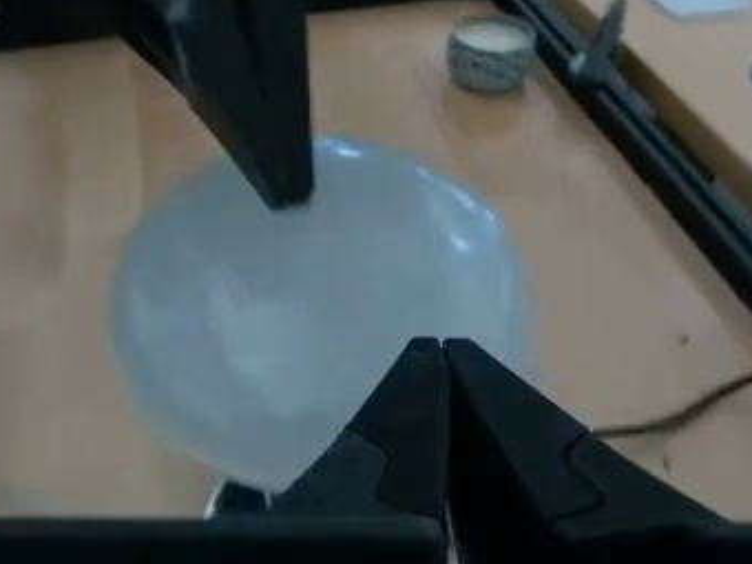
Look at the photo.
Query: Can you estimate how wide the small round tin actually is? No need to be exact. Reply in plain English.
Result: I'd say 6 centimetres.
